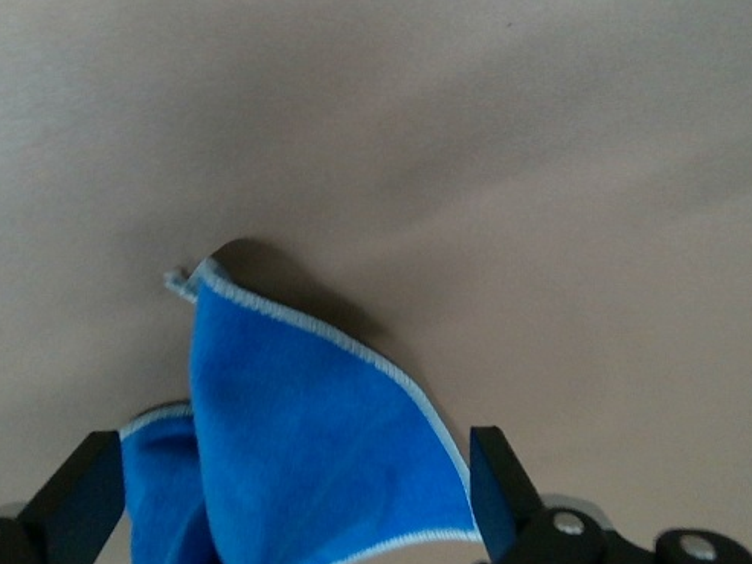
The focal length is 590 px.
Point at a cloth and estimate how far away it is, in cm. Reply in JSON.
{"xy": [308, 461], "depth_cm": 22.9}
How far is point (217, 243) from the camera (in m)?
0.240
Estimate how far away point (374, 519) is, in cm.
28.7
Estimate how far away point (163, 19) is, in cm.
20.3
